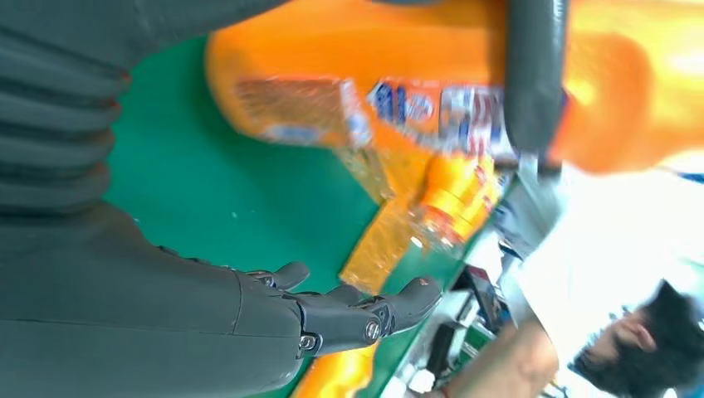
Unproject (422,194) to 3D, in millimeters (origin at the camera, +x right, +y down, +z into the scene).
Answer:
(94, -12, 473)

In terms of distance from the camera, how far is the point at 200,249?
268mm

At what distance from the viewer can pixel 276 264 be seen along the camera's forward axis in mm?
338

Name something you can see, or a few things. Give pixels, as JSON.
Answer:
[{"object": "held bottle", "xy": [374, 92]}]

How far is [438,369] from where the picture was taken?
0.836 m

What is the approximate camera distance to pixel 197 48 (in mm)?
206

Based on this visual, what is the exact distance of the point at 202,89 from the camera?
0.219m

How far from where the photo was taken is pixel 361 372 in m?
0.419

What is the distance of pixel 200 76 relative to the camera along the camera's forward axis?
21.5cm

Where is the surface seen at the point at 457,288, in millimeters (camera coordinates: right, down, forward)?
(249, 199, 830)

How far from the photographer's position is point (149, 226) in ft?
0.756
